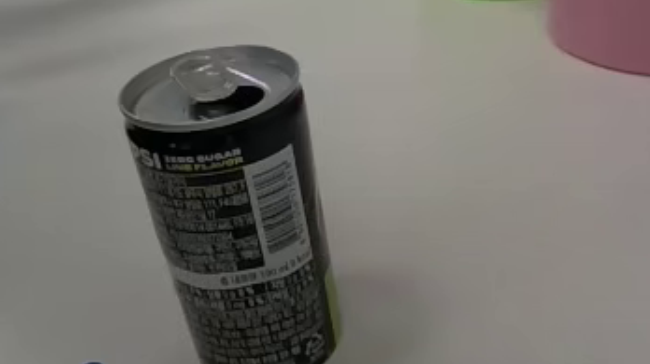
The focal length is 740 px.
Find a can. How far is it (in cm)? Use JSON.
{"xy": [226, 174], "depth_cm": 19.9}
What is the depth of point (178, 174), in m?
0.199
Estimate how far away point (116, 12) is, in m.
0.604
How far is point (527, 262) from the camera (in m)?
0.290
